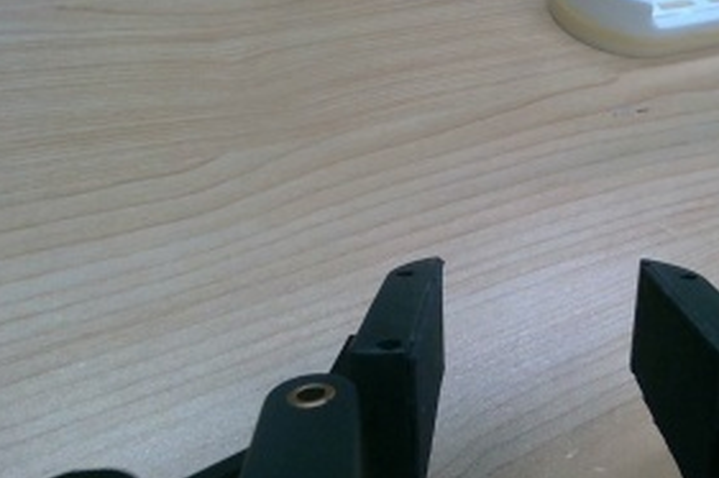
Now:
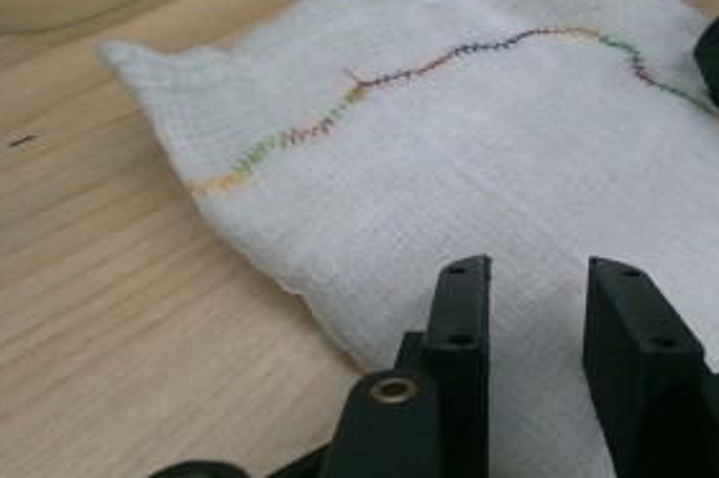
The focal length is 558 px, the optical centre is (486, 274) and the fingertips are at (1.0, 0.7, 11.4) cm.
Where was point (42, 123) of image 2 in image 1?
[649, 104]
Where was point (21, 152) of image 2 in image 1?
[643, 116]
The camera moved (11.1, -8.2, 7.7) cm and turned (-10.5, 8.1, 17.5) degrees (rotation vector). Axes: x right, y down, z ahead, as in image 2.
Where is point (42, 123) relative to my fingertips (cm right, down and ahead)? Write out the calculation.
Same point in image 1: (649, 104)
Lens distortion: small
Corrected for the turn = (649, 104) rotated by (10.5, -8.1, -17.5) degrees = (500, -41)
Shift in x = 500 - 42 = 458 px
Pixels from centre = 500 - 486 = 14 px
Depth = (focal length · move right - pixels from centre · move ahead) / shift = (558 · 11.1 - 14 · 7.7) / 458 = (6193.8 - 107.8) / 458 = 6086 / 458 = 13.3 cm
Right of the camera = (x - centre x) · depth / focal length = (42 - 486) · 13.3 / 558 = -10.6 cm
Down from the camera = (y - centre y) · depth / focal length = (123 - 274) · 13.3 / 558 = -3.6 cm
Offset = (right, down, depth) - fingertips = (-10.6, -3.6, 13.3) - (1.0, 0.7, 11.4) = (-11.6, -4.3, 1.9) cm
Between the fingers? no
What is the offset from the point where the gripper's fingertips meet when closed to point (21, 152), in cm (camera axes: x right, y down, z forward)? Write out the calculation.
Same point in image 1: (643, 116)
Lens distortion: small
Corrected for the turn = (643, 116) rotated by (10.5, -8.1, -17.5) degrees = (497, -26)
Shift in x = 497 - 21 = 476 px
Pixels from centre = 497 - 486 = 11 px
Depth = (focal length · move right - pixels from centre · move ahead) / shift = (558 · 11.1 - 11 · 7.7) / 476 = (6193.8 - 84.7) / 476 = 6109.1 / 476 = 12.8 cm
Right of the camera = (x - centre x) · depth / focal length = (21 - 486) · 12.8 / 558 = -10.7 cm
Down from the camera = (y - centre y) · depth / focal length = (152 - 274) · 12.8 / 558 = -2.8 cm
Offset = (right, down, depth) - fingertips = (-10.7, -2.8, 12.8) - (1.0, 0.7, 11.4) = (-11.7, -3.5, 1.4) cm
Between the fingers? no
